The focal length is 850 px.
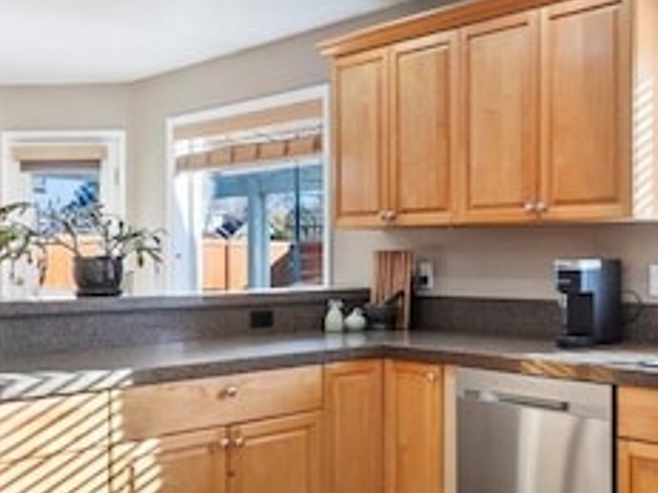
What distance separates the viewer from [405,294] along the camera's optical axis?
390 centimetres

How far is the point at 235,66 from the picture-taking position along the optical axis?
5186mm

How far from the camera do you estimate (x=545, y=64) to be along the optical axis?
300 centimetres

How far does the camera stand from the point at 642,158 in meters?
2.79

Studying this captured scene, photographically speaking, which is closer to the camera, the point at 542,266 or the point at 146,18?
the point at 542,266

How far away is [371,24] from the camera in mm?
4258

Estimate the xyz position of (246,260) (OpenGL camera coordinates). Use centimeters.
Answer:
(-48, -9, -531)

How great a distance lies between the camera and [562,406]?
2560 mm

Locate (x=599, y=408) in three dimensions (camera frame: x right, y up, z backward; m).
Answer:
(0.82, -0.49, -2.45)

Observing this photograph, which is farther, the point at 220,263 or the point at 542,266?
the point at 220,263

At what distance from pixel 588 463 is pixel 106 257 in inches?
75.0

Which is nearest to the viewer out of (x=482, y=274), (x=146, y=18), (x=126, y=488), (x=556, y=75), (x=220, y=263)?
(x=126, y=488)

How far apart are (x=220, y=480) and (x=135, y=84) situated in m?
3.95

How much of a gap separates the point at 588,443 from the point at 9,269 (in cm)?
451

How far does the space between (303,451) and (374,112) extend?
1.51 meters

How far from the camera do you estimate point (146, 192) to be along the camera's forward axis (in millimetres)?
5921

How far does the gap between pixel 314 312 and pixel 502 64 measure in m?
1.42

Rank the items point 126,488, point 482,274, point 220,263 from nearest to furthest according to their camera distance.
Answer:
point 126,488 → point 482,274 → point 220,263

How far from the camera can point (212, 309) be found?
3518 millimetres

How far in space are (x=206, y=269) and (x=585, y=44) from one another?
10.7 feet

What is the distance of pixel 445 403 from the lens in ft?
9.66

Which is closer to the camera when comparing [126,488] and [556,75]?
[126,488]

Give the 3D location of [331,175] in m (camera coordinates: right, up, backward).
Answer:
(0.03, 0.35, -4.29)
